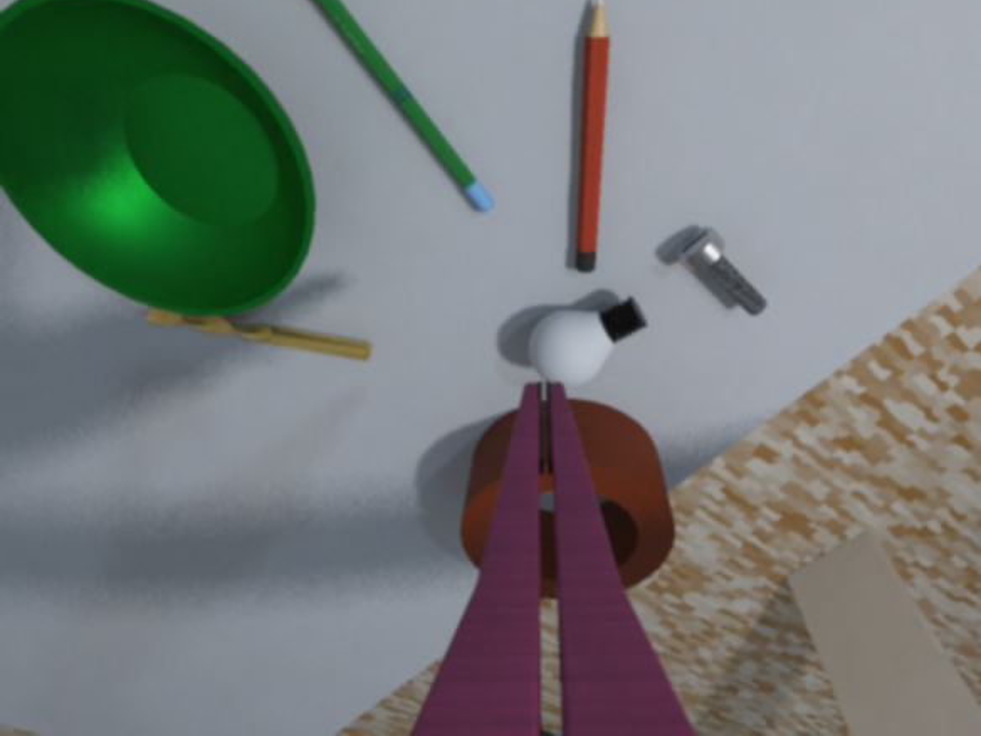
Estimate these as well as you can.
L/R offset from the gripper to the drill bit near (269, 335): 5.4 in to the left.
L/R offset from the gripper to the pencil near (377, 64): 2.4 in to the left.
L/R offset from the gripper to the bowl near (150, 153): 6.4 in to the left.
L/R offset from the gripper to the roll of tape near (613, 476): 1.4 in to the right.
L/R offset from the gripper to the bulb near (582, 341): 0.7 in to the right.
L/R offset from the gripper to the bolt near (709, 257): 2.8 in to the right.
